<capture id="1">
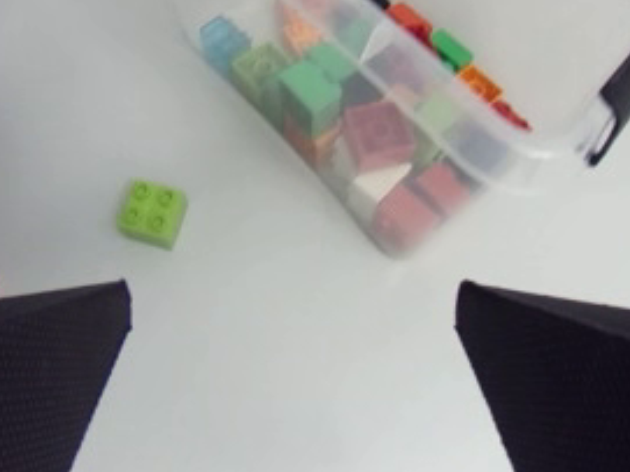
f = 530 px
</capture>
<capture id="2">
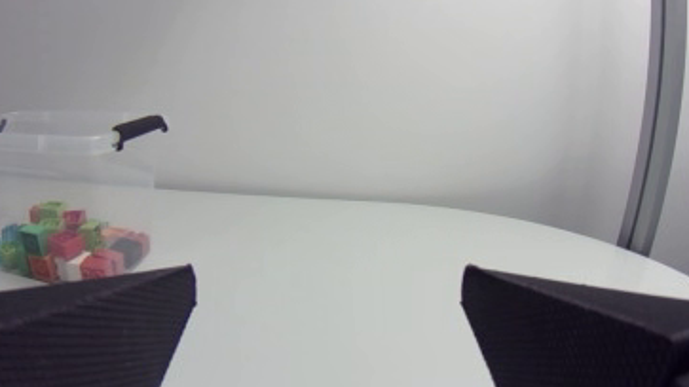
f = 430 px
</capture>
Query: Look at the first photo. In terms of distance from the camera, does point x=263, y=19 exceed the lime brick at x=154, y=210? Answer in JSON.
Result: {"value": false}
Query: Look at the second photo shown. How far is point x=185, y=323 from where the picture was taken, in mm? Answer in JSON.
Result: {"value_mm": 95}
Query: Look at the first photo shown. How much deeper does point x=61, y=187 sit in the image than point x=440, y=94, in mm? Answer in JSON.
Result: {"value_mm": 165}
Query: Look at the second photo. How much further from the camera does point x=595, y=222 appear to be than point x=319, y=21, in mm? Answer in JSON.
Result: {"value_mm": 140}
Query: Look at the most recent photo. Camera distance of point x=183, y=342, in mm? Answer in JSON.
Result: {"value_mm": 362}
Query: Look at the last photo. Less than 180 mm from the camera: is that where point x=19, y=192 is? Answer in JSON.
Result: {"value": false}
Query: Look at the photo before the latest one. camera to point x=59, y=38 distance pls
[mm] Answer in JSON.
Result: {"value_mm": 354}
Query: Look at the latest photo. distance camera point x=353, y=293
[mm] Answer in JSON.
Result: {"value_mm": 480}
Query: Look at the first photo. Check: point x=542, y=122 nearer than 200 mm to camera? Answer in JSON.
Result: {"value": false}
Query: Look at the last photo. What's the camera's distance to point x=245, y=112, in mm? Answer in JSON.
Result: {"value_mm": 770}
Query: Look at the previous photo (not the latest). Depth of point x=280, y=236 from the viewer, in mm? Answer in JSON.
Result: {"value_mm": 314}
